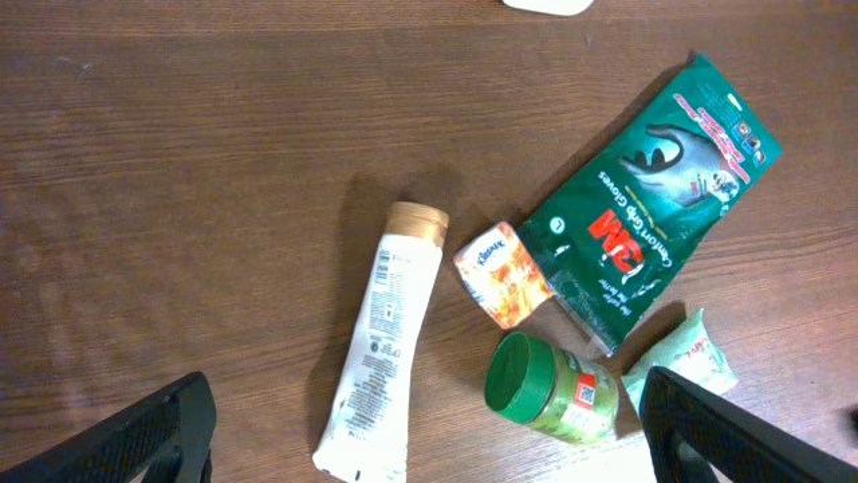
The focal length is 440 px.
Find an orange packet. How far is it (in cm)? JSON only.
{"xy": [499, 269], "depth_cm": 35.2}
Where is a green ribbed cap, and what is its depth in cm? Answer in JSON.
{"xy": [519, 380], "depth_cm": 31.7}
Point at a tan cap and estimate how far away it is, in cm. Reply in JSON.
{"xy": [416, 220], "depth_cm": 32.2}
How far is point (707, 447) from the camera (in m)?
0.073
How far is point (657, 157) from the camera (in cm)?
41.5
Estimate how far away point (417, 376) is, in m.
0.357
